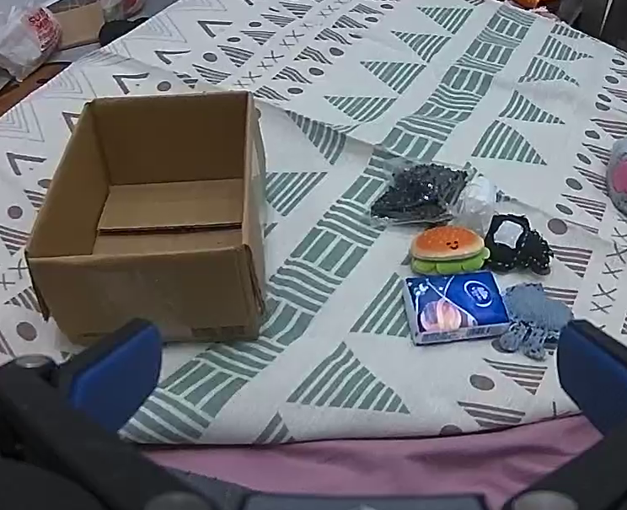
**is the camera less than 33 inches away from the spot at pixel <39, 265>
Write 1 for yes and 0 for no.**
1

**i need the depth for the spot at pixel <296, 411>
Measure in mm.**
402

